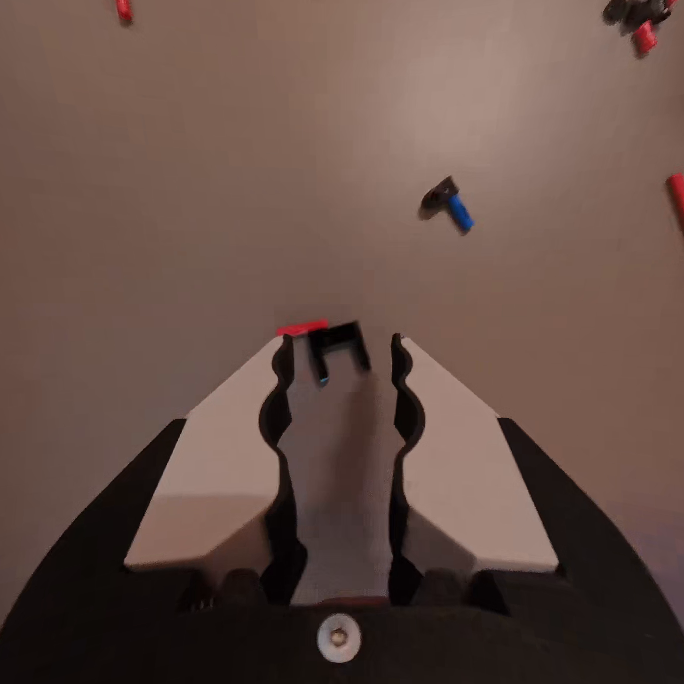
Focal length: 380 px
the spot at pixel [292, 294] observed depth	0.18 m
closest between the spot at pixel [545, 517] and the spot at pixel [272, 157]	the spot at pixel [545, 517]
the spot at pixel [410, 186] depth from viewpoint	0.18 m
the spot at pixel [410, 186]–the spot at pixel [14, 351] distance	0.20 m
